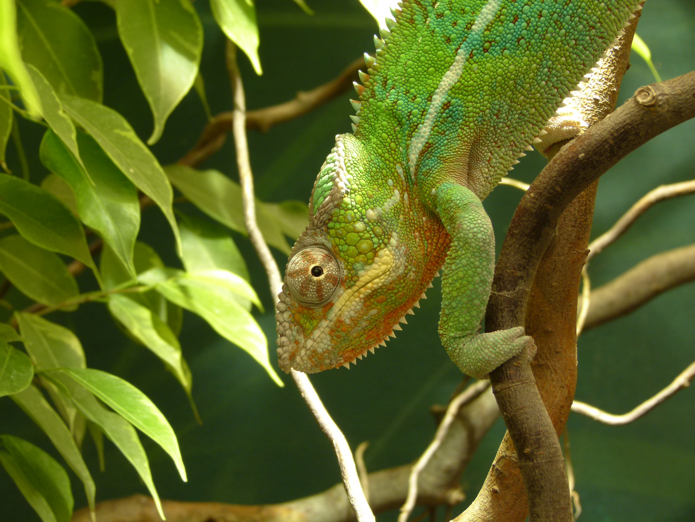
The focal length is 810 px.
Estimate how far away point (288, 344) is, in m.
0.177
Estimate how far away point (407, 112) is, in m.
0.175
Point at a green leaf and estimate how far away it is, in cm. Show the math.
Location: (125, 152)
Opposite edges: (74, 96), (179, 251)
Span in pixels = √((179 - 74)² + (251 - 96)²) = 187 px
Real span ≈ 4.7 cm
Depth = focal length × real span / span in pixels = 810 × 4.7 / 187 = 20.4 cm
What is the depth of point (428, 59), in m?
0.174
